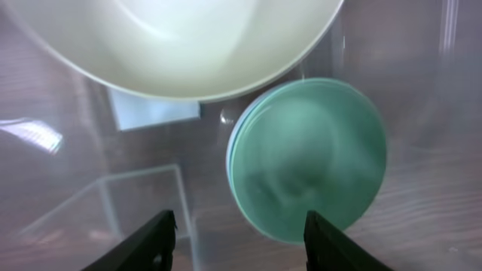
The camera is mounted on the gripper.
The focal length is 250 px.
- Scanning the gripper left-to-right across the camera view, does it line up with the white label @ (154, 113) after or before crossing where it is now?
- Before
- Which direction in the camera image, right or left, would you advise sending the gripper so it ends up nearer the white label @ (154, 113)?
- Left
